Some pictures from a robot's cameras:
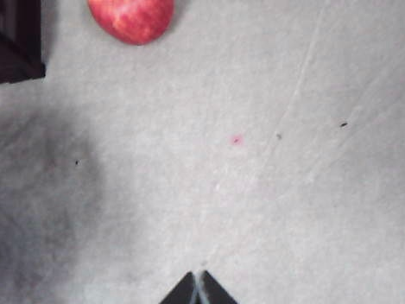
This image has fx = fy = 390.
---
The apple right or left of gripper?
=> left
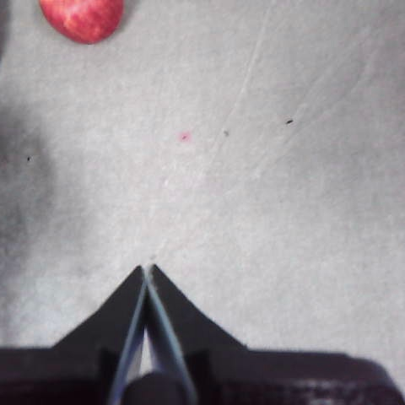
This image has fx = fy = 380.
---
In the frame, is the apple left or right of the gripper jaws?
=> left
